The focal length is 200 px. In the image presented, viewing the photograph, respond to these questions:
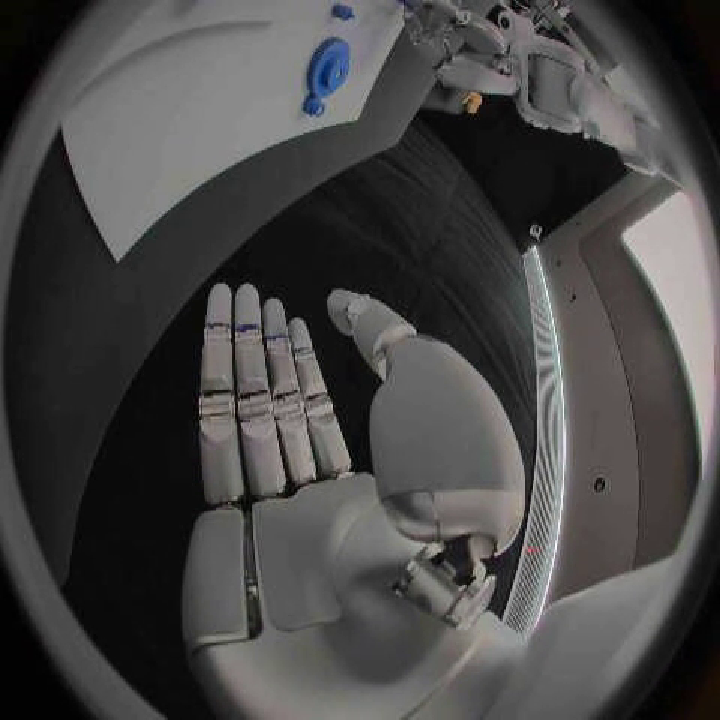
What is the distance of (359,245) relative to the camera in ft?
2.471

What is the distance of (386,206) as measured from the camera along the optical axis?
0.906 metres

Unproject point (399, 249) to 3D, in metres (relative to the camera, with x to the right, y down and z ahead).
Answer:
(0.212, -0.404, 0.862)

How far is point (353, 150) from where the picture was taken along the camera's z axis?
0.361 meters

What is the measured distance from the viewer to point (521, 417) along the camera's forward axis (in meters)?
1.075

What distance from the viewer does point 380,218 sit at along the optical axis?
861 millimetres

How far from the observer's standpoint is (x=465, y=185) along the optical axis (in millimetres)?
1649

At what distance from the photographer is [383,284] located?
766 millimetres

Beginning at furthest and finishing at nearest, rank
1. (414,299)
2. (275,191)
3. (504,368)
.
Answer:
(504,368)
(414,299)
(275,191)

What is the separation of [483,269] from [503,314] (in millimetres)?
308

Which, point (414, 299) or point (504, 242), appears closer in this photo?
point (414, 299)

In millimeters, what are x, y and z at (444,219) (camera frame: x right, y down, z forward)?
(618, -760, 1162)

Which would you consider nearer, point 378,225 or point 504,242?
point 378,225

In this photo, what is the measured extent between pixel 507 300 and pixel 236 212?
6.101 ft

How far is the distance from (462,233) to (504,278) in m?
0.620

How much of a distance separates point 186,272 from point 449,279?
44.01 inches

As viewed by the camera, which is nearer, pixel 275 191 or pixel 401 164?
pixel 275 191

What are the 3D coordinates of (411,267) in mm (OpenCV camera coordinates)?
(267, -338, 869)

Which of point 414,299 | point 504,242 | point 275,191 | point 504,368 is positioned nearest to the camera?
point 275,191

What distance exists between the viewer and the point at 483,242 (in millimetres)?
1409

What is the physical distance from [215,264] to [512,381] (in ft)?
5.079

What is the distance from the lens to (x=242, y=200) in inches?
7.58

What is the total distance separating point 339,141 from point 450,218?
1272 millimetres
